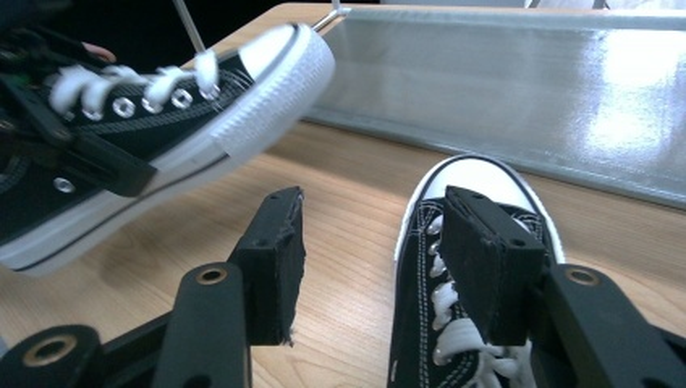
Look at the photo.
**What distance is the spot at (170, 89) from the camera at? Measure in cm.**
~20.0 cm.

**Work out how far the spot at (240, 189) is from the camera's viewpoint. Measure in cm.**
~31.9 cm.

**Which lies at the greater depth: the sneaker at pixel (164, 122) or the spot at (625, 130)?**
The spot at (625, 130).

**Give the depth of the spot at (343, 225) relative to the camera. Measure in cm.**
~26.8 cm.

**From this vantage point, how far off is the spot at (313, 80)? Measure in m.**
~0.218 m.

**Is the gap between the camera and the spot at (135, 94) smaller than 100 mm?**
No.

